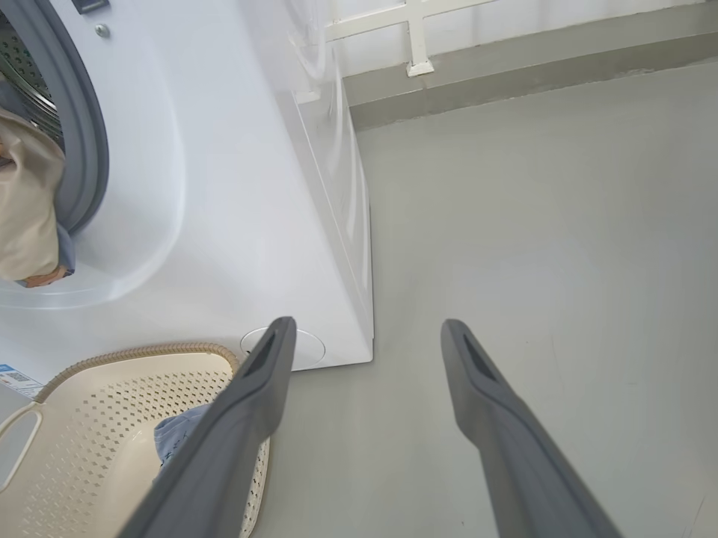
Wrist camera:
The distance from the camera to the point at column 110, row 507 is 17.8 inches.
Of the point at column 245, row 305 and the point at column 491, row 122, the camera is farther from the point at column 491, row 122.
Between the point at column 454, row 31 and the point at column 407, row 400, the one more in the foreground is the point at column 407, row 400.
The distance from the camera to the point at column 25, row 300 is 15.7 inches.
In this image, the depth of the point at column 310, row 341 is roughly 17.6 inches.
